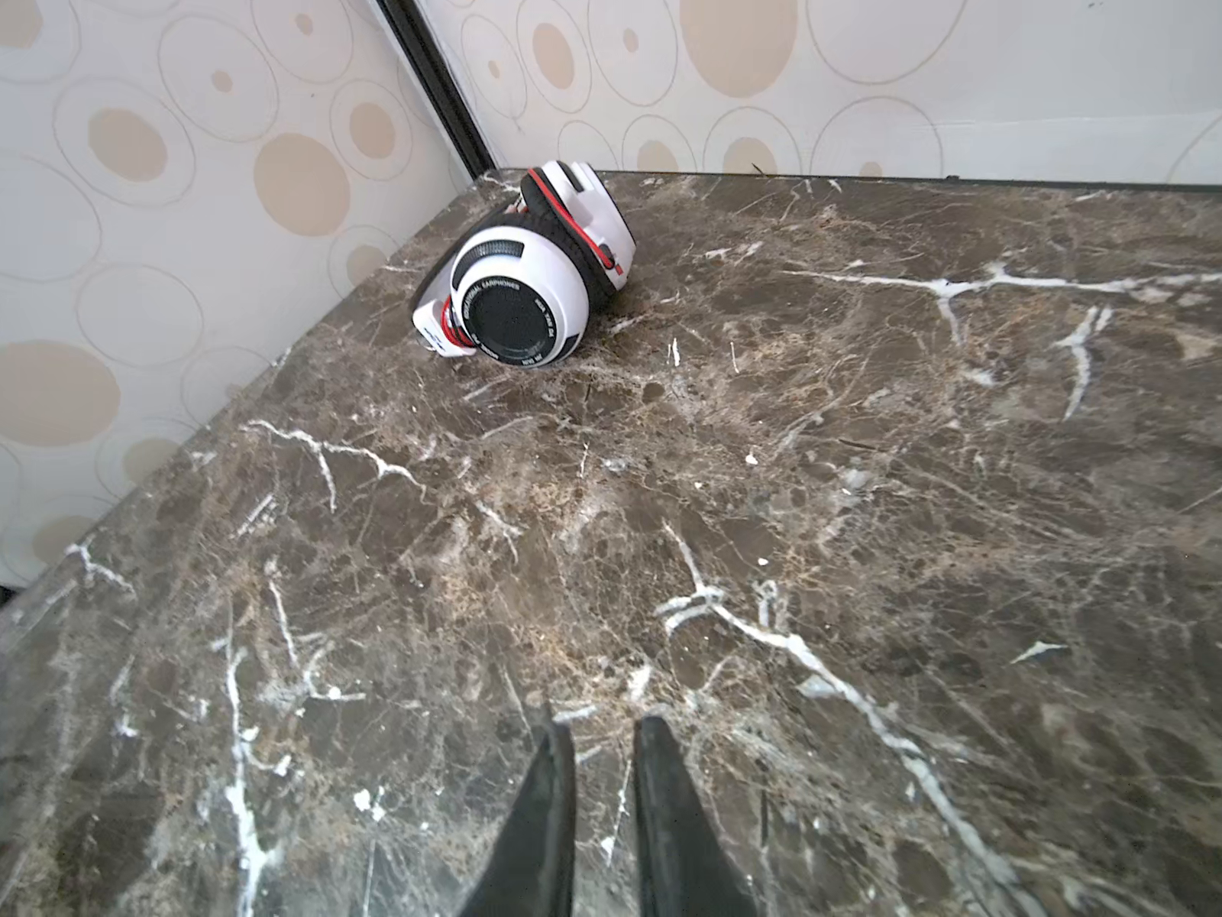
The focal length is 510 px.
The actual length of the white headphones is close to 16.6 cm.
The white headphones is at a depth of 32.5 cm.
